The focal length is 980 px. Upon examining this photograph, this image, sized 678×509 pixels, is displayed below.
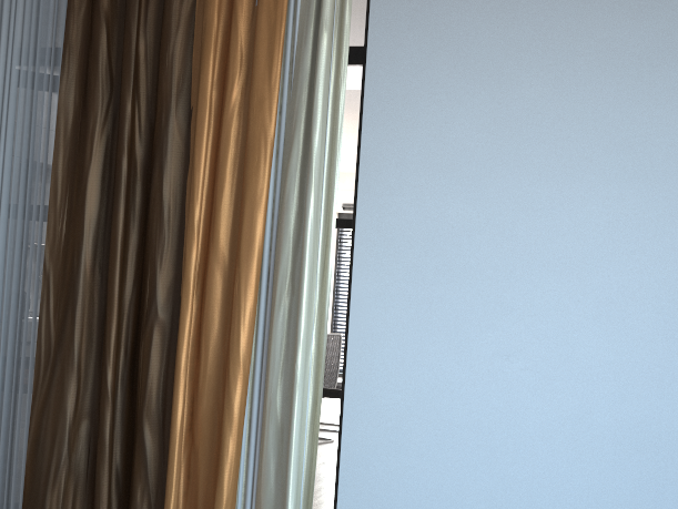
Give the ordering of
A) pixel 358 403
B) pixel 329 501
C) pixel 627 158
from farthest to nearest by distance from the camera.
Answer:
pixel 329 501 > pixel 358 403 > pixel 627 158

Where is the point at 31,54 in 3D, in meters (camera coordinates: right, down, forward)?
(-0.93, -0.60, 3.01)

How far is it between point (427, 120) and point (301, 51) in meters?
0.40

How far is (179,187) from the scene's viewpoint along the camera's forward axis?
2.80 m

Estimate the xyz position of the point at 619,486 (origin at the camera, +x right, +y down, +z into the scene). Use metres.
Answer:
(0.72, 0.60, 2.49)

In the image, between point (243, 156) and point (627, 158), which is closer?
point (627, 158)

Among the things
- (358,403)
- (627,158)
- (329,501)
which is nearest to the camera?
(627,158)

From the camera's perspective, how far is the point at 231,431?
2.64 m

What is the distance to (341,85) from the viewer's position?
271cm

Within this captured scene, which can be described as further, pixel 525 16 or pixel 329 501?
pixel 329 501

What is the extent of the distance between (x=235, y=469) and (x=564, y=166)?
1.19 meters

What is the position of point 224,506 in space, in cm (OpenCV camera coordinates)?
(-31, 67, 263)

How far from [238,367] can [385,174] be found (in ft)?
2.18

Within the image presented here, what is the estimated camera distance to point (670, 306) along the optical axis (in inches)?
97.7

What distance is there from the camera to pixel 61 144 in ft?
9.25

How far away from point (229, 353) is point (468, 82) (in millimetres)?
980

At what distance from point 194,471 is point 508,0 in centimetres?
155

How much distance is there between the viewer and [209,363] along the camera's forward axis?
2735 millimetres

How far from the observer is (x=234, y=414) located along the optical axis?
265cm

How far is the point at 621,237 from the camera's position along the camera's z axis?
8.28 feet

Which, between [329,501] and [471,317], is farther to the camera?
[329,501]

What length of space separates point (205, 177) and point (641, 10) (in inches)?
49.5

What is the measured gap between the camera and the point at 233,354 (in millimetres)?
2664
